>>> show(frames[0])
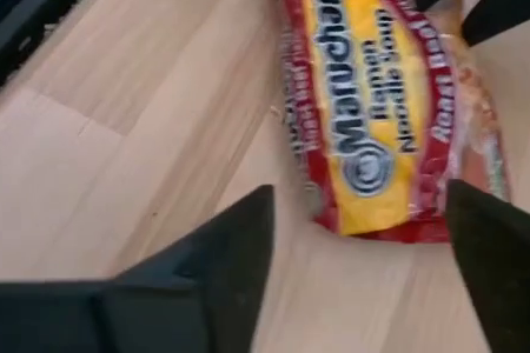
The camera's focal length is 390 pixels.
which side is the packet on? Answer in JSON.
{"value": "right"}
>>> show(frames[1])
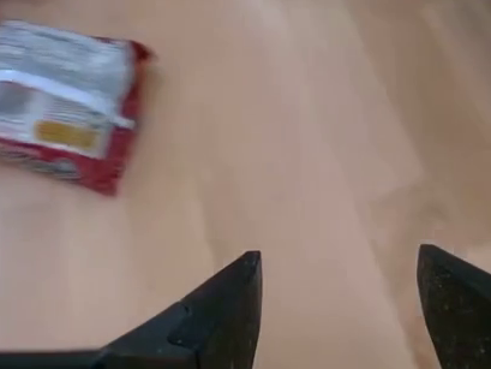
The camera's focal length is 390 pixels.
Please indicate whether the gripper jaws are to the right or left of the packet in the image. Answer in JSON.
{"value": "right"}
